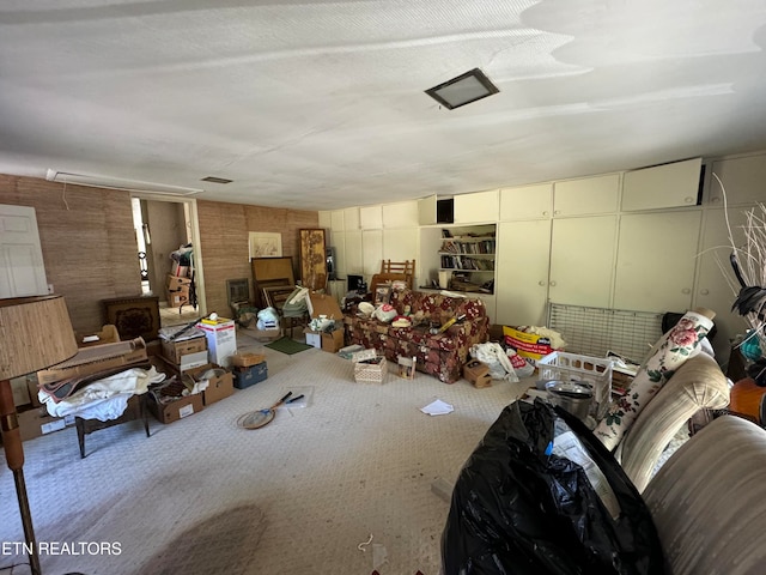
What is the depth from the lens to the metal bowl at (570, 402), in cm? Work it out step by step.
Edge pixels: (546, 383), (591, 409)
Actual span parallel to the image plane ≈ 33.2 cm
Apparent span = √((591 − 546)² + (409 − 383)²) = 52 px
Focal length ≈ 290 px
Distance = focal length × actual span ÷ apparent span = 290 × 33.2 ÷ 52 = 185.2 cm
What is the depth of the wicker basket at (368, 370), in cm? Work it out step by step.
Edge pixels: (353, 370), (387, 370)
Actual span parallel to the image plane ≈ 35.8 cm
Apparent span = 387 − 353 = 34 px
Distance = focal length × actual span ÷ apparent span = 290 × 35.8 ÷ 34 = 305.4 cm
